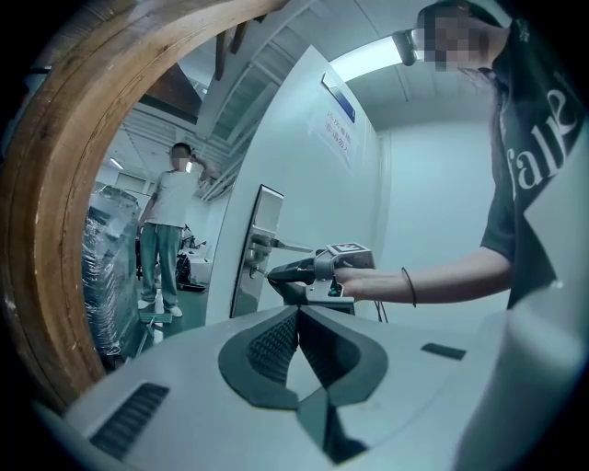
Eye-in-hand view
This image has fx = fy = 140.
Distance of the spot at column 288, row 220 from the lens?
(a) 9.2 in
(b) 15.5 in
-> b
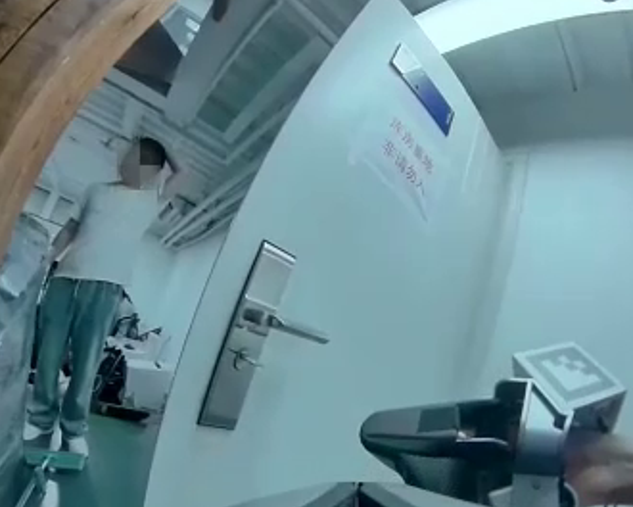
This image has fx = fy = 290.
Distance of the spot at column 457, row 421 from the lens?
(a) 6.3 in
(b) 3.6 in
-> a
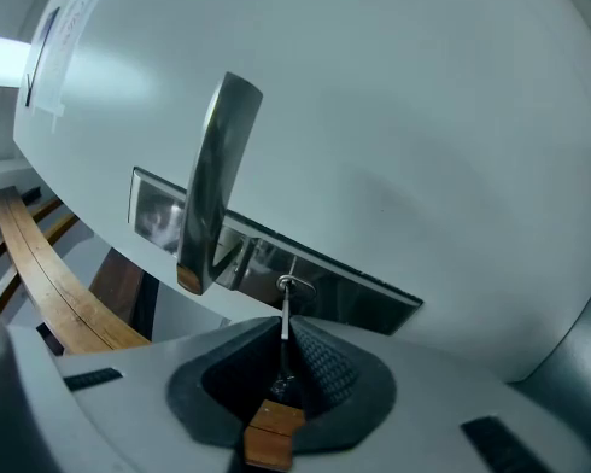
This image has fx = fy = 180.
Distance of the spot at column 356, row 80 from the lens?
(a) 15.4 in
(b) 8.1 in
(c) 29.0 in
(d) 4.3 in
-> d
